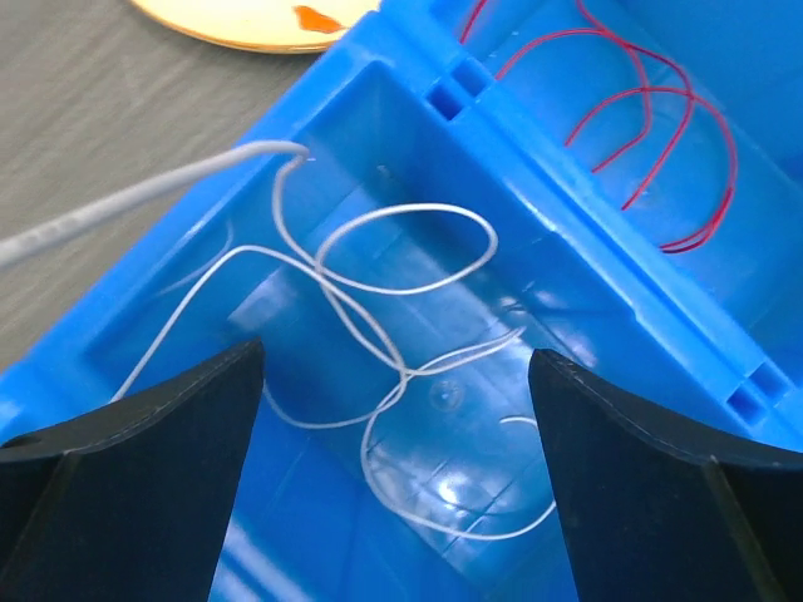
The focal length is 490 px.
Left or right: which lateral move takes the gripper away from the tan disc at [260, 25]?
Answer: Right.
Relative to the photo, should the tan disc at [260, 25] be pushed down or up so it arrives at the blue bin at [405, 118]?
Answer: Down.
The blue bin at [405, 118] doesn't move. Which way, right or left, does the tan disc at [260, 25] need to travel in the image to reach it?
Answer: Right.
